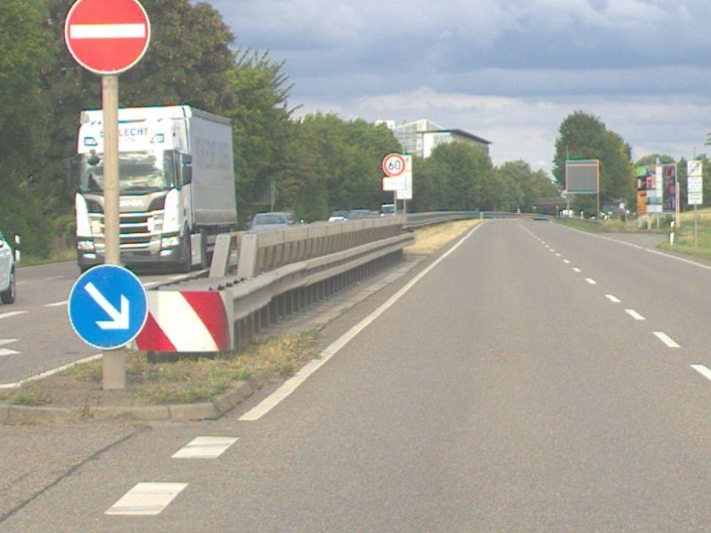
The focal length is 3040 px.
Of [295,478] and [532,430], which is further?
[532,430]

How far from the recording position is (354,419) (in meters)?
21.4

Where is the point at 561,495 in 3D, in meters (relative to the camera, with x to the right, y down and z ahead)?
(1.09, 1.20, 16.03)

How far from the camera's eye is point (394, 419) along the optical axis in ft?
70.0

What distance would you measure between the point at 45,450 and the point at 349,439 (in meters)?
2.06

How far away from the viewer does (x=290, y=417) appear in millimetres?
21260

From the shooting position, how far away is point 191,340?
25646 mm

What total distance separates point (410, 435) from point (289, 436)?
79 centimetres

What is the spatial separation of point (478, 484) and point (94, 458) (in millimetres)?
2622

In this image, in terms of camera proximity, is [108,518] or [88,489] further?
[88,489]

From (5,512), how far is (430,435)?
17.2 ft

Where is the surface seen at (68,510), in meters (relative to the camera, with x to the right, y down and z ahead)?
(-1.41, 1.19, 15.12)

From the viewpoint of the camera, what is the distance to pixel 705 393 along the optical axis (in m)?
24.4

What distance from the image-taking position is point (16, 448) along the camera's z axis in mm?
18827

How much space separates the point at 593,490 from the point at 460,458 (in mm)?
1668

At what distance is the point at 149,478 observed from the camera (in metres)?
16.7

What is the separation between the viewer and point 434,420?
2130 cm

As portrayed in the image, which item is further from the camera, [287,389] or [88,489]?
[287,389]

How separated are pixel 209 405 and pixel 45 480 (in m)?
3.82

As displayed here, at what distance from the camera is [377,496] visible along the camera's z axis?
15908 mm

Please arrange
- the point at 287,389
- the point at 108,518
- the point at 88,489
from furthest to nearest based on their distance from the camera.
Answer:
the point at 287,389 > the point at 88,489 > the point at 108,518

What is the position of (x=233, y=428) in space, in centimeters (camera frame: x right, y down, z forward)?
(-83, 111, 2091)

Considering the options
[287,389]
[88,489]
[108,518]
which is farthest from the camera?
[287,389]
